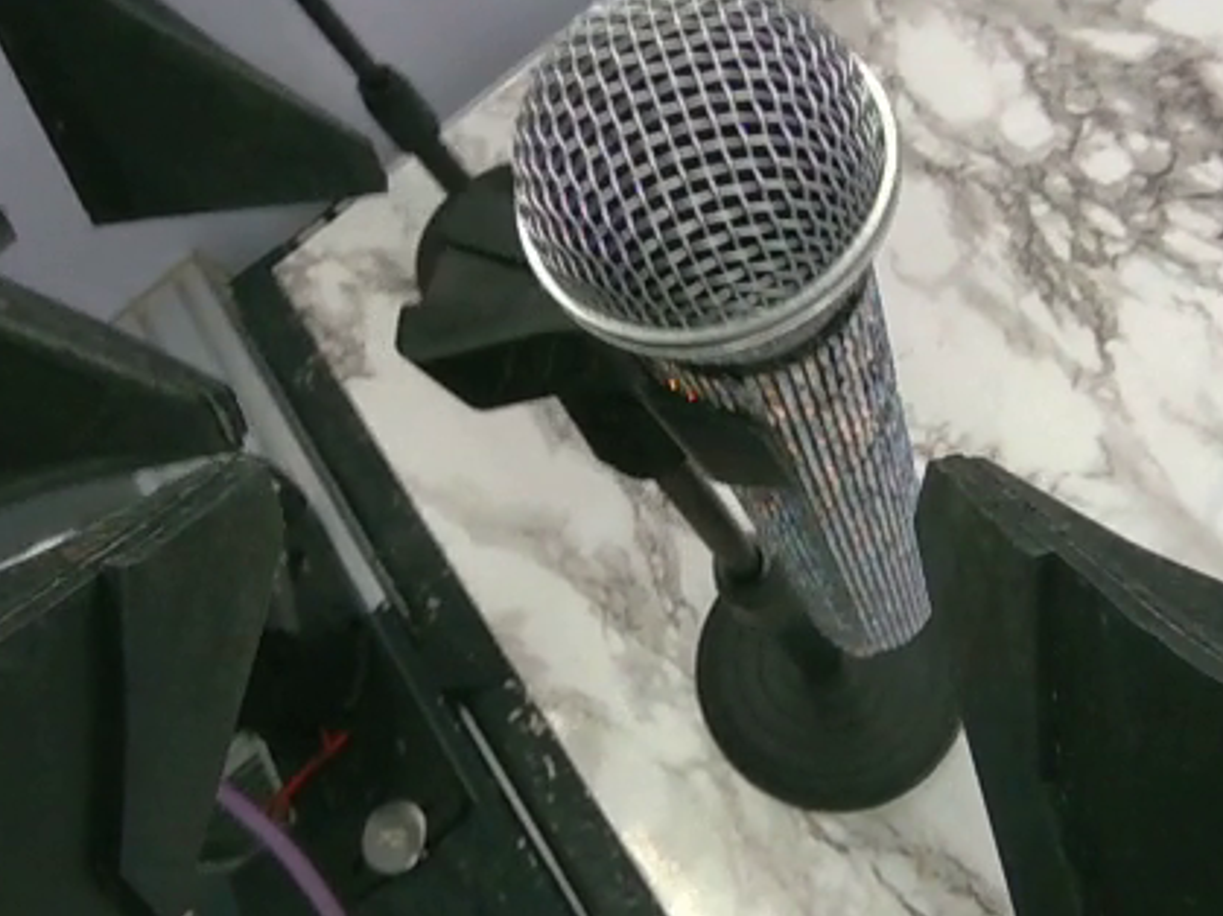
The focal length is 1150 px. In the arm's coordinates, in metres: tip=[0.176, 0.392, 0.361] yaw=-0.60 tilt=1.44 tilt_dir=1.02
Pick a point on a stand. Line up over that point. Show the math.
Stand: pixel (824, 727)
Going straight down, the gripper lands at: (909, 853)
Error right in the picture ≈ -0.026 m
Error up in the picture ≈ 0.045 m
Picture right, in the arm's axes = (cos(yaw), sin(yaw)) = (cos(-0.60), sin(-0.60)) = (0.825, -0.565)
Picture up, in the arm's axes = (-sin(yaw), cos(yaw)) = (0.565, 0.825)
Move = error right × picture right + error up × picture up = -0.026 × (0.825, -0.565) + 0.045 × (0.565, 0.825) = (0.004, 0.052) m
Goal = tip + move = (0.176, 0.392) + (0.004, 0.052) = (0.180, 0.444) m
Length of the move = √(0.004² + 0.052²) = 0.052 m
Lined up before moving (within 0.02 m)? 0.052 ≥ 0.02, so no
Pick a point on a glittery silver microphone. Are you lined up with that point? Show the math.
Glittery silver microphone: pixel (707, 144)
Going straight down, the gripper lands at: (909, 853)
Error right in the picture ≈ 0.023 m, ignoring height (the point only appears left of the landing spot because of the viewpoint)
Error up in the picture ≈ 0.032 m
Picture right, in the arm's axes = (cos(yaw), sin(yaw)) = (cos(-0.60), sin(-0.60)) = (0.825, -0.565)
Picture up, in the arm's axes = (-sin(yaw), cos(yaw)) = (0.565, 0.825)
Move = error right × picture right + error up × picture up = 0.023 × (0.825, -0.565) + 0.032 × (0.565, 0.825) = (0.037, 0.013) m
Goal = tip + move = (0.176, 0.392) + (0.037, 0.013) = (0.213, 0.405) m
Length of the move = √(0.037² + 0.013²) = 0.039 m
Lined up (within 0.02 m)? 0.039 ≥ 0.02, so no
